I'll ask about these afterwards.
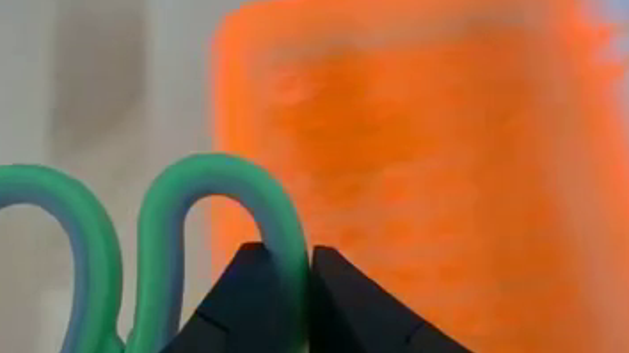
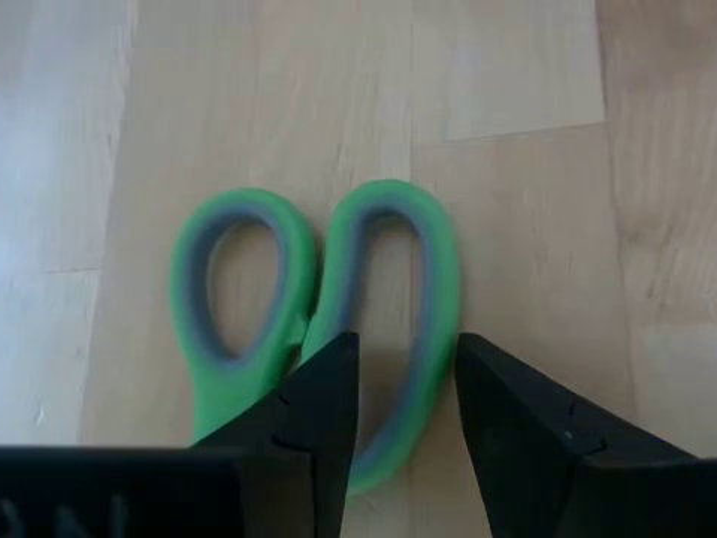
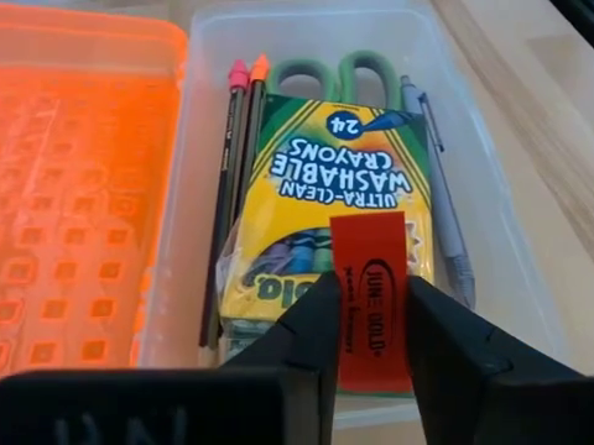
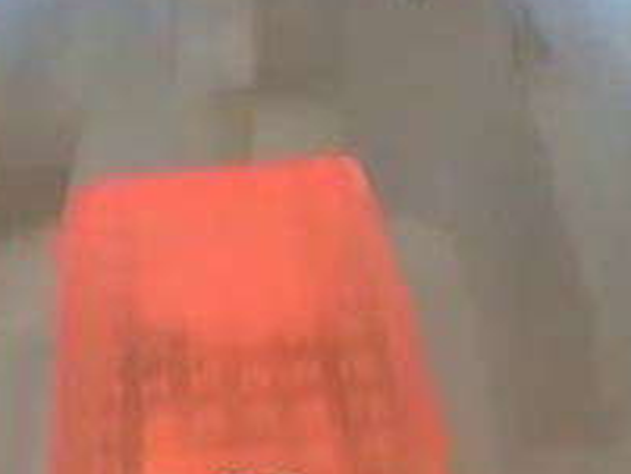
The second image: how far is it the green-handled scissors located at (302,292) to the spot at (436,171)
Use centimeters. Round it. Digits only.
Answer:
4
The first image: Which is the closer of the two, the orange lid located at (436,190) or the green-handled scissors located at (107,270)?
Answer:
green-handled scissors
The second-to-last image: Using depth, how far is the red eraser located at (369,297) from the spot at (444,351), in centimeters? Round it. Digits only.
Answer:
3
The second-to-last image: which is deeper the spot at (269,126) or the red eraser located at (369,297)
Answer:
spot at (269,126)
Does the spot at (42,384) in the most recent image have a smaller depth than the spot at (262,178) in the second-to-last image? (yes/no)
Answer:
no
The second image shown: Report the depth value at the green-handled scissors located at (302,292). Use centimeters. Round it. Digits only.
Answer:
11
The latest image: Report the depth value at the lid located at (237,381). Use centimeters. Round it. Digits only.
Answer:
41
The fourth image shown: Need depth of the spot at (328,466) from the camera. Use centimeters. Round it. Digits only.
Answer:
38
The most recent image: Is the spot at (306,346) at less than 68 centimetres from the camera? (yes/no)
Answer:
yes
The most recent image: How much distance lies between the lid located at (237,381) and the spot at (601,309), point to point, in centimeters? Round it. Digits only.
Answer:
16
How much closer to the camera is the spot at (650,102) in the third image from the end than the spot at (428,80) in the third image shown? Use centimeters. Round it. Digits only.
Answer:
12
